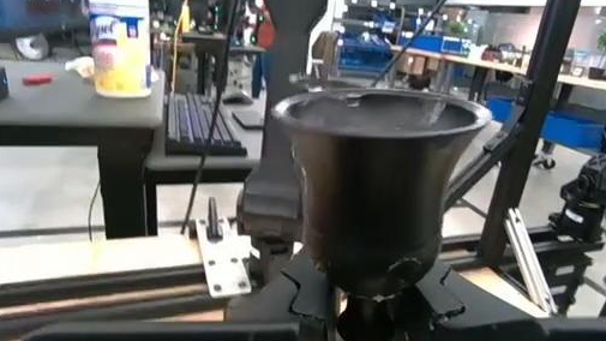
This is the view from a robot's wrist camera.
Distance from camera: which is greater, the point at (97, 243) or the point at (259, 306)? That's the point at (97, 243).
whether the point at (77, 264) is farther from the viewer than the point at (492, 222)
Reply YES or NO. NO.
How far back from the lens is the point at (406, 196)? Approximately 0.065 metres.
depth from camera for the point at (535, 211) That's 2.958 metres.
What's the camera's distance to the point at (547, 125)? Roughly 3.552 metres from the viewpoint.
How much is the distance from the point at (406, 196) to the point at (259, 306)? Looks like 0.030 metres.
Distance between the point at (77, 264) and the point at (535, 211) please My estimate is 3.231 metres.
